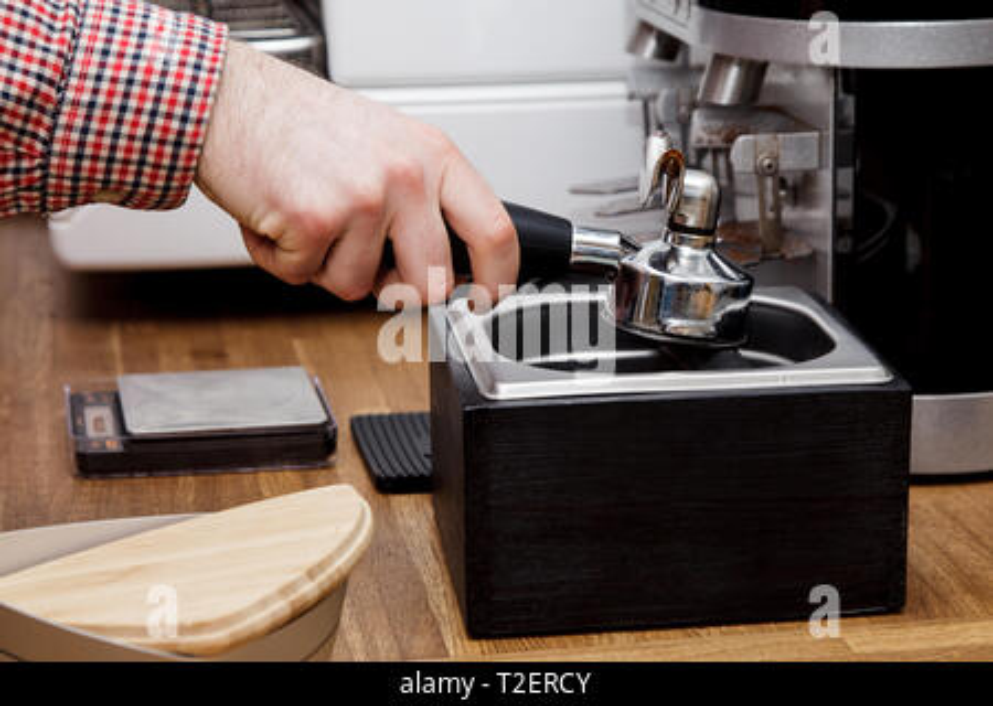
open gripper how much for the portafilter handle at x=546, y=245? ~30 mm
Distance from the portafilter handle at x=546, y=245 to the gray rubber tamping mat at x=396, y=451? ~301 mm
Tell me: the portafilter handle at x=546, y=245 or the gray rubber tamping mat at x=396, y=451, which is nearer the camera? The portafilter handle
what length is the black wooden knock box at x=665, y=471 ~216 mm
